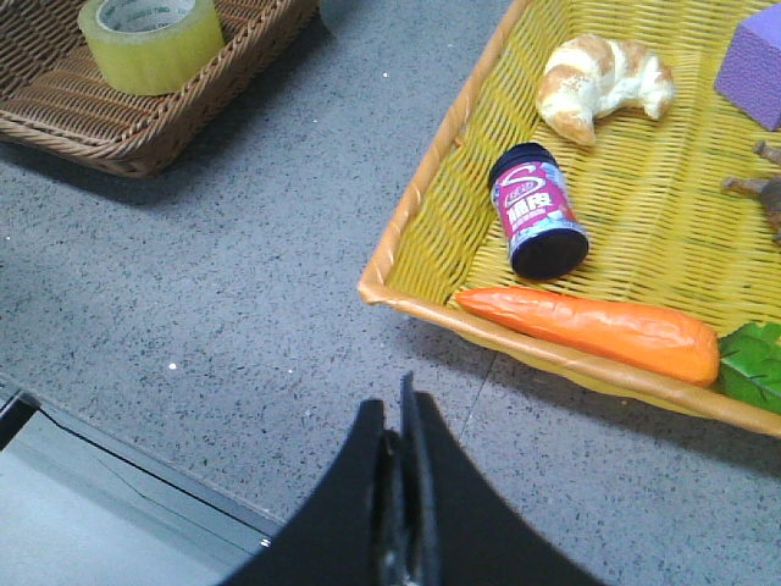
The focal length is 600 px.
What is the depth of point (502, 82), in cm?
44.6
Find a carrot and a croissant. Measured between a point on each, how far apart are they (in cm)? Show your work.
Carrot: at (592, 329), depth ≈ 32.5 cm
Croissant: at (599, 73), depth ≈ 43.8 cm
Offset in the image plane ≈ 18.0 cm
Depth offset = 43.8 − 32.5 = 11.3 cm
Straight-line distance = √(offset in the image plane² + depth offset²) = √(18.0² + 11.3²) = 21.3 cm
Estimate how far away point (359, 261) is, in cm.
41.3
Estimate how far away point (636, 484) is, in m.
0.314
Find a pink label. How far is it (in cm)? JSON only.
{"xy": [537, 209], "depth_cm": 35.8}
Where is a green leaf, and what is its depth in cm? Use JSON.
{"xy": [753, 363], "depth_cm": 30.5}
